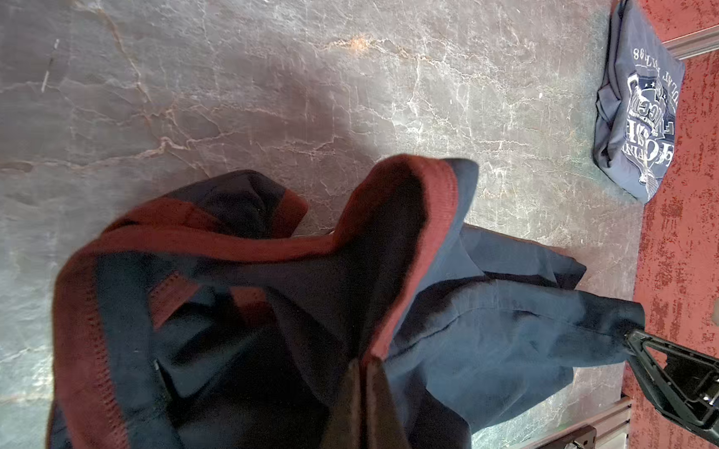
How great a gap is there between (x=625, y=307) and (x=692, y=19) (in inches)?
24.71

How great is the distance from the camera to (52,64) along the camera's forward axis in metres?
0.134

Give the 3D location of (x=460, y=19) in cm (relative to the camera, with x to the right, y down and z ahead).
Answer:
(10.0, -19.1, 27.2)

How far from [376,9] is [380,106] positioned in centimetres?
7.2

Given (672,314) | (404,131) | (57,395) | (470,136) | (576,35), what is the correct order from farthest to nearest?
(672,314), (576,35), (470,136), (404,131), (57,395)

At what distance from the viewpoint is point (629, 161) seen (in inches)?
17.74

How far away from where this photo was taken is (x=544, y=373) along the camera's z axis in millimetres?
379

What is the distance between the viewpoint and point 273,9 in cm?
18.3

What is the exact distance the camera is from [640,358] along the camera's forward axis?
0.322 m

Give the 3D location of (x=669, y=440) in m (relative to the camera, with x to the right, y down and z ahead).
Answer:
(0.609, 0.396, 0.560)

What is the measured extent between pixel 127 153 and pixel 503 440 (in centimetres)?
47.4

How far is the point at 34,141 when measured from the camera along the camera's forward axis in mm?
134

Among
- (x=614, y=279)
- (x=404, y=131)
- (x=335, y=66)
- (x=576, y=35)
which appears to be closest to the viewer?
(x=335, y=66)

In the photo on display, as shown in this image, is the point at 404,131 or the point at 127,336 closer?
the point at 127,336

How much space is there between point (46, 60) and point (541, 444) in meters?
0.629

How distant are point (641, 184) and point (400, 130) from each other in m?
0.530

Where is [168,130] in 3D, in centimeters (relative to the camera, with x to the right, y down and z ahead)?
(-10.9, -5.0, 16.0)

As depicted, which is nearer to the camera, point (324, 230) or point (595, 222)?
point (324, 230)

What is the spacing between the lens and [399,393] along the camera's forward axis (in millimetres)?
202

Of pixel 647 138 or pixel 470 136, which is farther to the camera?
pixel 647 138

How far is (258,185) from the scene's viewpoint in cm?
17.0

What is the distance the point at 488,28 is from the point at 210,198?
12.64 inches

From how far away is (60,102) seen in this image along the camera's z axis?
0.137 meters
